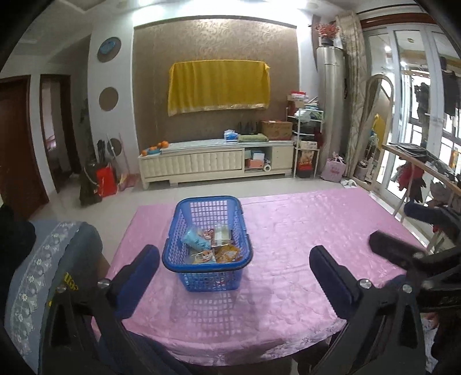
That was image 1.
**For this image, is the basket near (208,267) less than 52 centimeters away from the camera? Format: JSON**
{"result": true}

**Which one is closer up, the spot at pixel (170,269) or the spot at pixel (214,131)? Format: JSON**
{"result": "spot at pixel (170,269)"}

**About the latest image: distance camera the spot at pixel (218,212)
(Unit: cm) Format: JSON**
{"result_cm": 51.7}

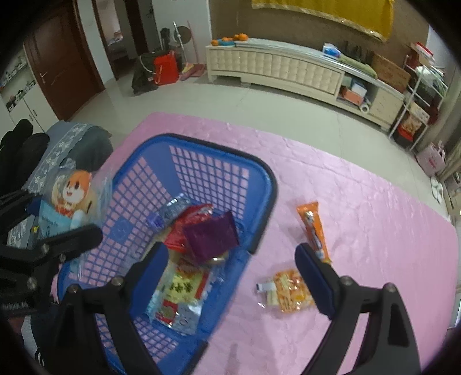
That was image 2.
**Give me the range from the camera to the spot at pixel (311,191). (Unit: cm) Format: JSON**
{"result_cm": 29.4}

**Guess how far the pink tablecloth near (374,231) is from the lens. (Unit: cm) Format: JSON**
{"result_cm": 24.6}

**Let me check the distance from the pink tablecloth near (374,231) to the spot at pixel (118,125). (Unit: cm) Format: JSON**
{"result_cm": 162.7}

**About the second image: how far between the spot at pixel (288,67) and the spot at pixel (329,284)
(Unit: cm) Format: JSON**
{"result_cm": 142.2}

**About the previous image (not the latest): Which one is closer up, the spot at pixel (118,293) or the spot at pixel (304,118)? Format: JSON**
{"result": "spot at pixel (118,293)"}

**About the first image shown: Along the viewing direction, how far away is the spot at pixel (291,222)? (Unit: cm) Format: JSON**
{"result_cm": 58.6}

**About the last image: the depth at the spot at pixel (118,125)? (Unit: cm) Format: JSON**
{"result_cm": 114.6}

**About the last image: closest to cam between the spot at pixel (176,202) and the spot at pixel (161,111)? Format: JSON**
{"result": "spot at pixel (176,202)"}

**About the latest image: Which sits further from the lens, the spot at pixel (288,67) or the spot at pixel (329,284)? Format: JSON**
{"result": "spot at pixel (288,67)"}

